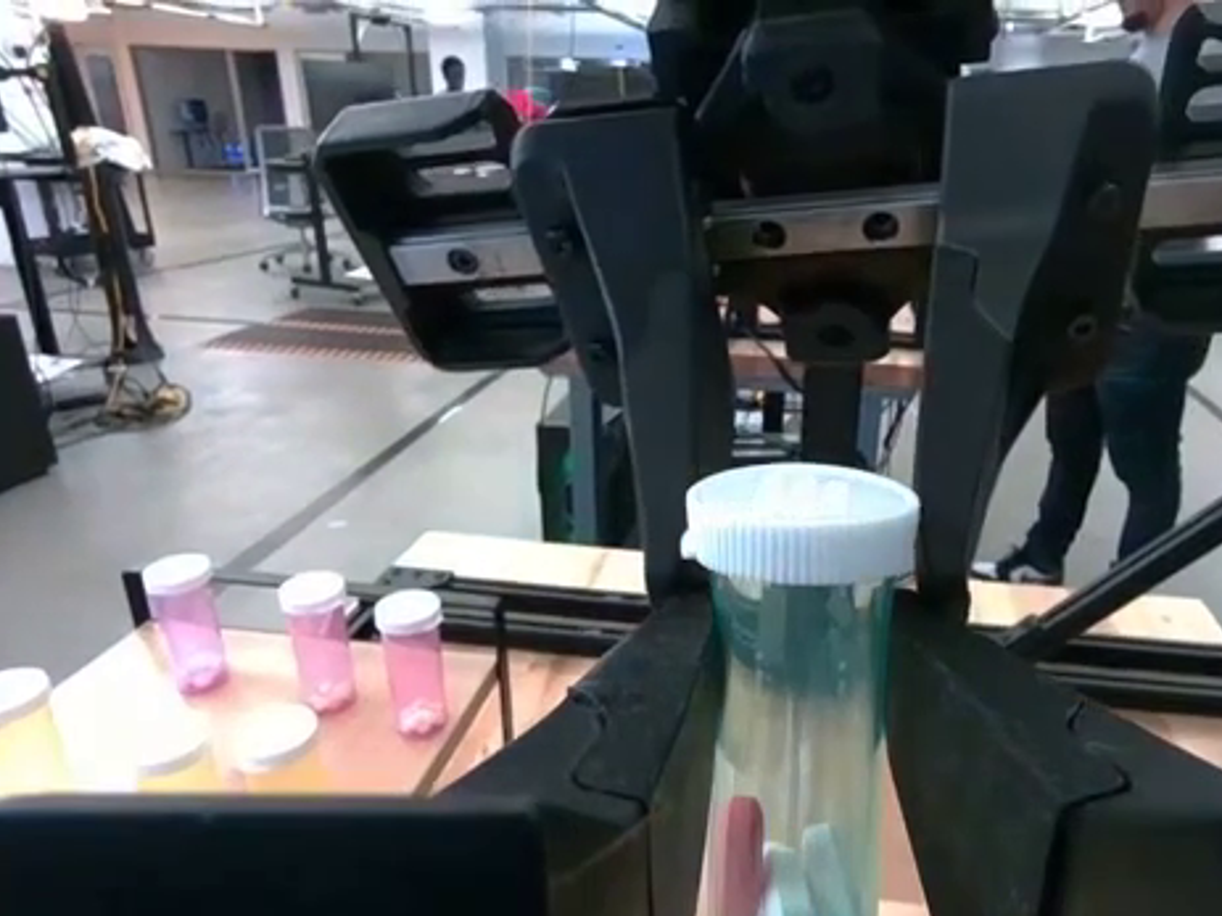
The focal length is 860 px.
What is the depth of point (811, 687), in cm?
10.0
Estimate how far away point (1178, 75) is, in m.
0.14
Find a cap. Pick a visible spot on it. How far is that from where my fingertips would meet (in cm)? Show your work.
Where the fingertips would meet: at (813, 631), depth ≈ 11.0 cm
Cap: at (795, 523), depth ≈ 9.7 cm
Ahead = object depth − fingertip depth = 9.7 − 11.0 = -1.3 cm
Right of the fingertips ≈ -0.3 cm
Down from the fingertips ≈ -1.4 cm
Straight-line distance = √(ahead² + right² + down²) = √((-1.3)² + (-0.3)² + (-1.4)²) = 1.9 cm
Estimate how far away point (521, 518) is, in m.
2.69
